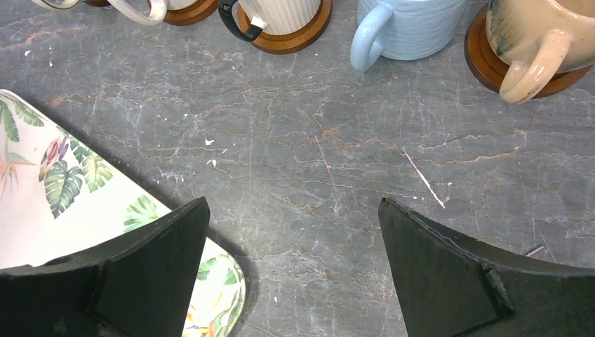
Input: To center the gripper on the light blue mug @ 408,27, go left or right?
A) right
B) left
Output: A
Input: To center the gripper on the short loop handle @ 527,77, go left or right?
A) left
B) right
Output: B
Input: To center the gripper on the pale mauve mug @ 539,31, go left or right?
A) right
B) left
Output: A
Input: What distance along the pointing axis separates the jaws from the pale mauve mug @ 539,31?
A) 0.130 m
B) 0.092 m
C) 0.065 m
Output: A
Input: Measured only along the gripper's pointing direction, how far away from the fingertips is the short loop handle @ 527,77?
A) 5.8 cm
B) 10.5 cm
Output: B
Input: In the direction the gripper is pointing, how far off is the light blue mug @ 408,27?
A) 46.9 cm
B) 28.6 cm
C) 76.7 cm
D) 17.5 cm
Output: D
